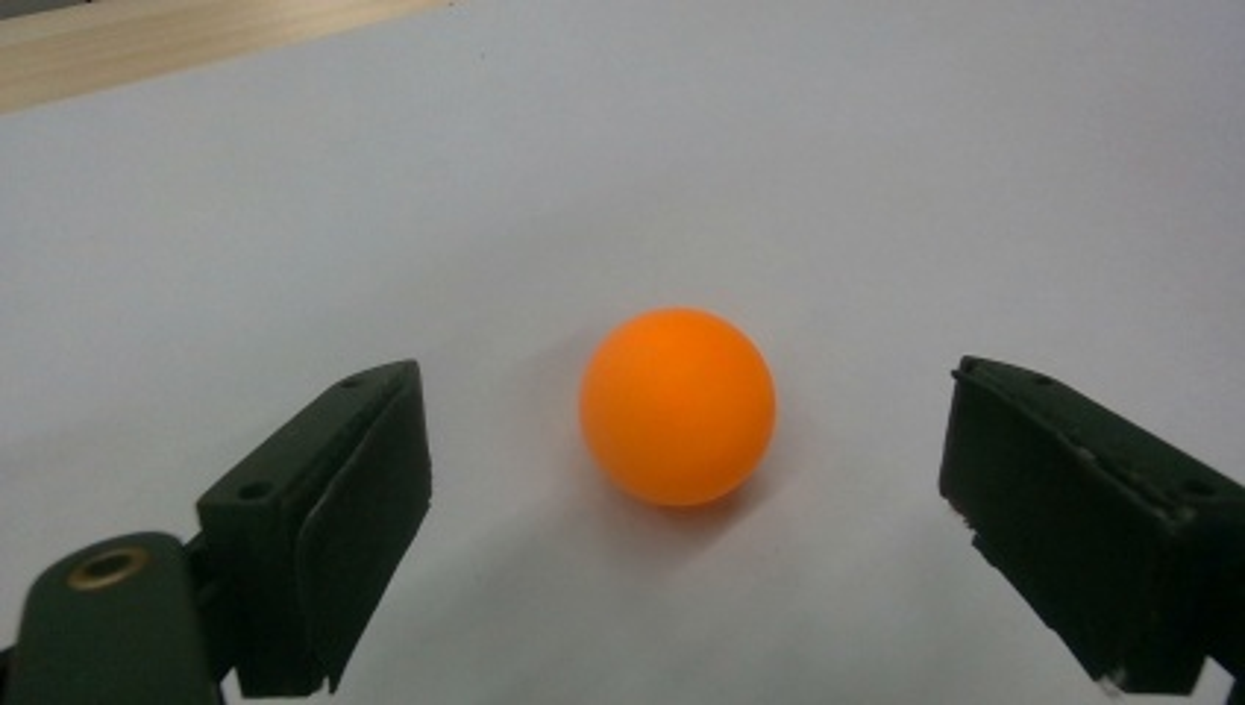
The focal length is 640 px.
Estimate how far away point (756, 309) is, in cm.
17.2
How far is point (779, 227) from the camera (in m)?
0.19
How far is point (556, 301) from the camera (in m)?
0.17
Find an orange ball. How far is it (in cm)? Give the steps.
Position in the image: (676, 392)
Edges: (579, 406), (773, 406)
Size in pixels = 773 - 579 = 194 px
Actual size ≈ 3.7 cm
Distance = focal length × actual size / size in pixels = 640 × 3.7 / 194 = 12.2 cm
